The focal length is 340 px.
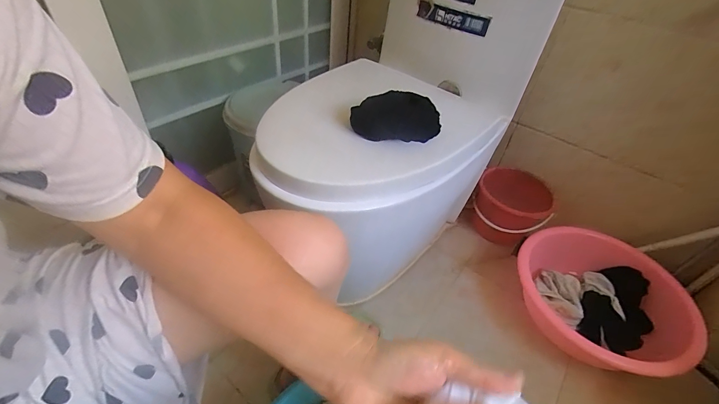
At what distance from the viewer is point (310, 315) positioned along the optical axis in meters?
0.26

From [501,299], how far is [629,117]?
0.55 metres

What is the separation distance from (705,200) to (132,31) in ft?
4.41

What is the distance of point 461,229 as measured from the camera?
1067 millimetres

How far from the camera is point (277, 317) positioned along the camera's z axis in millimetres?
254

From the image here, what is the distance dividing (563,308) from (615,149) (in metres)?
0.42

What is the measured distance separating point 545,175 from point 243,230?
0.98 meters

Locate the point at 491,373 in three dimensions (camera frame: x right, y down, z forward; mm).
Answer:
(89, 116, 231)

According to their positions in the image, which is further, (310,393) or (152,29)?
(152,29)

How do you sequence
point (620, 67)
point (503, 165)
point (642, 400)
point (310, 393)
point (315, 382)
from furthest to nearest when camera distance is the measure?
1. point (503, 165)
2. point (620, 67)
3. point (642, 400)
4. point (310, 393)
5. point (315, 382)

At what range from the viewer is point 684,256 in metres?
0.85

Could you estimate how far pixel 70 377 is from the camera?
31.0cm

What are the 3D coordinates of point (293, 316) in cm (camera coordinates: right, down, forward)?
(-4.9, 8.5, 25.4)

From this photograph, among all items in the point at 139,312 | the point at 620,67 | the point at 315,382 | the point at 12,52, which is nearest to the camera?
the point at 12,52

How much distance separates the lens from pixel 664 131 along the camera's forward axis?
80.2cm

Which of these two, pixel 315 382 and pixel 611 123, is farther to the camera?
pixel 611 123

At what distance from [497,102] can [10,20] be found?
0.75 m

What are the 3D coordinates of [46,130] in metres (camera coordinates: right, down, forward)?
(-0.182, -0.042, 0.199)

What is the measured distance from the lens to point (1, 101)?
18.0 cm

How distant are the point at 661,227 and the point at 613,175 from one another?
0.17m

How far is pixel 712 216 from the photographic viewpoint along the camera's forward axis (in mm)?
799

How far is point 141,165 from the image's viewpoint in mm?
250
